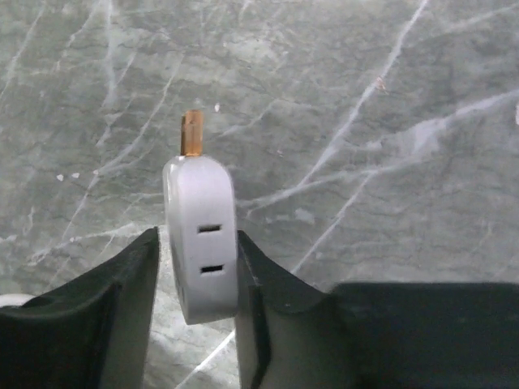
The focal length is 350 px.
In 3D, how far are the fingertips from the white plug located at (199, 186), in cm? The white plug located at (199, 186) is 4.8 cm away.
